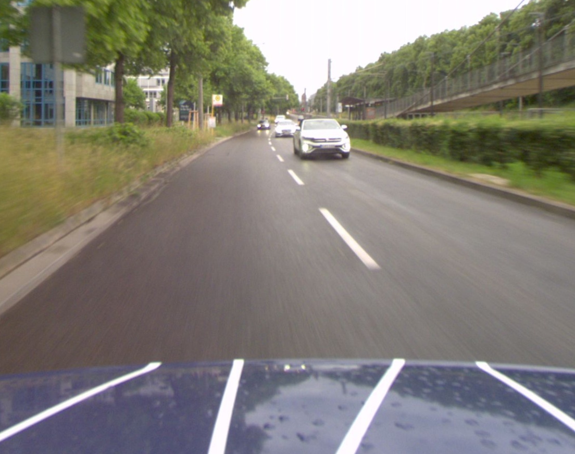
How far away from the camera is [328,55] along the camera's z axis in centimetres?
3178

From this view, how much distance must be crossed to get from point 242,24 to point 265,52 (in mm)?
10461

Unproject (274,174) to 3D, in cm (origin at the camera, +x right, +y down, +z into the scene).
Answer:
(-38, -141, 1279)

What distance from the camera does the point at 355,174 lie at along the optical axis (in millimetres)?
12720

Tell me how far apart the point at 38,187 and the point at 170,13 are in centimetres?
778

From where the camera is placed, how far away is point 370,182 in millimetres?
11284

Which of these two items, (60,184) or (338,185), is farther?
(338,185)

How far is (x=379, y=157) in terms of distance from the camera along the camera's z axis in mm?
16640

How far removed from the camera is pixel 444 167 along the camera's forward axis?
12.8 meters

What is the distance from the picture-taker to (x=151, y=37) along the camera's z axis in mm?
11085

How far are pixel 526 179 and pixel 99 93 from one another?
4683 cm

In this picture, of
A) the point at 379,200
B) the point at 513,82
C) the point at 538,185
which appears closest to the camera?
the point at 379,200

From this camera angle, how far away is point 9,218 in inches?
191

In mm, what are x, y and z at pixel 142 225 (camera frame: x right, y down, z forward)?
(-2322, -21, 7483)

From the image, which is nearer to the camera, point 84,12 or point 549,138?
point 84,12

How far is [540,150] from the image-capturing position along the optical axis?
11078 mm

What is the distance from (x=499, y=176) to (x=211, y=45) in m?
14.2

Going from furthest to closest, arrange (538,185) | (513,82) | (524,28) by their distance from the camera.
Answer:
(524,28), (513,82), (538,185)

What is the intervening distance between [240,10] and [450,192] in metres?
8.47

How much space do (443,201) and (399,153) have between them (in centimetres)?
768

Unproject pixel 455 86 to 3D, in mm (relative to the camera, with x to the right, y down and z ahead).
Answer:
(11478, -9669, 32733)

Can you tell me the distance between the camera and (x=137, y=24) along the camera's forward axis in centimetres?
980

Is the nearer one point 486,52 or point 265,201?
point 265,201
